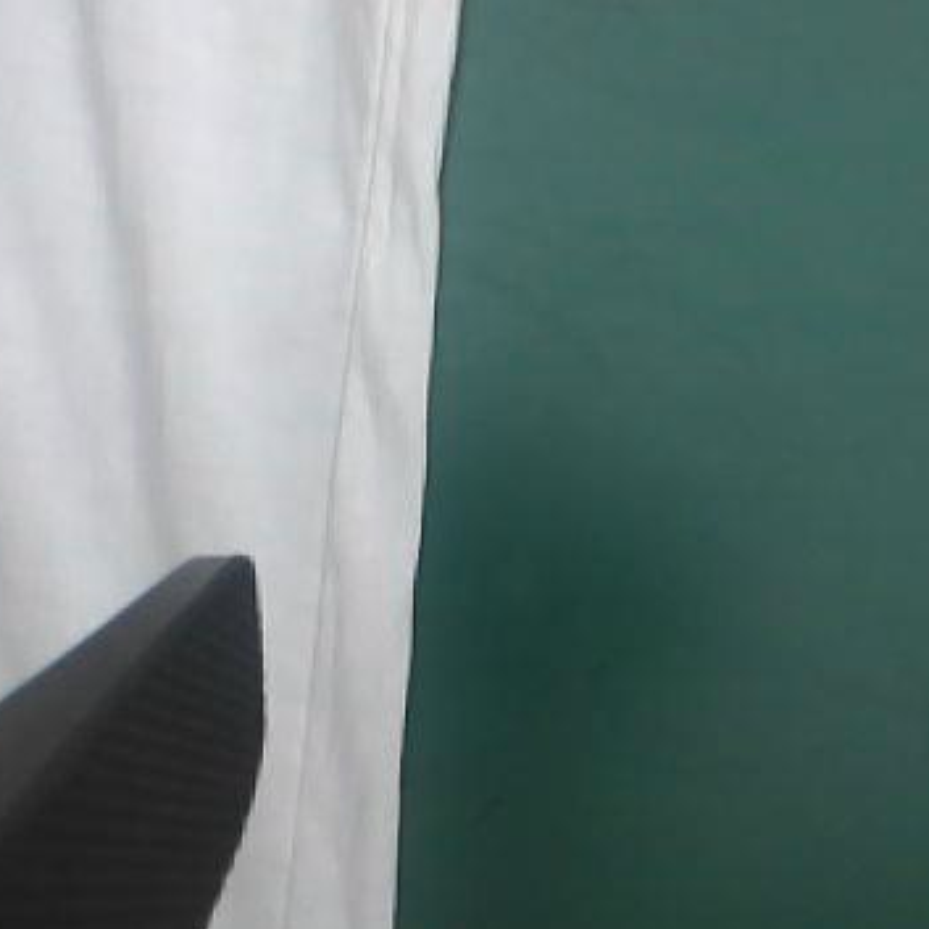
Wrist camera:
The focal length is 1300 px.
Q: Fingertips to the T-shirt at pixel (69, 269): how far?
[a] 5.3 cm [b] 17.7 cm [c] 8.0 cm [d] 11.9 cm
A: [b]
